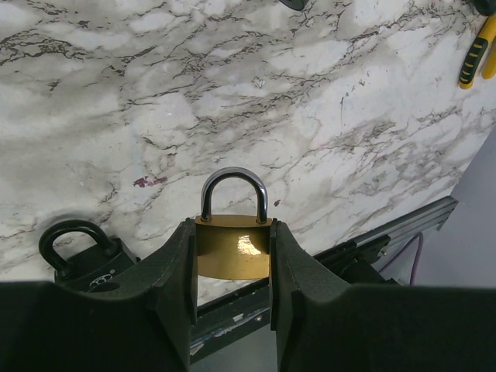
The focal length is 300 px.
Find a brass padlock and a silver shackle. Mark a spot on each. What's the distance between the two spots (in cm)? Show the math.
Brass padlock: at (231, 240), depth ≈ 14.4 cm
Silver shackle: at (233, 172), depth ≈ 14.0 cm
Difference across the image ≈ 3.2 cm
Depth difference = 14.4 - 14.0 = 0.4 cm
Total distance = √(difference across the image² + depth difference²) = √(3.2² + 0.4²) = 3.2 cm
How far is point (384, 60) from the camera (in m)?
0.281
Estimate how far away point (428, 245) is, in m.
0.726
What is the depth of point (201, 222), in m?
0.145
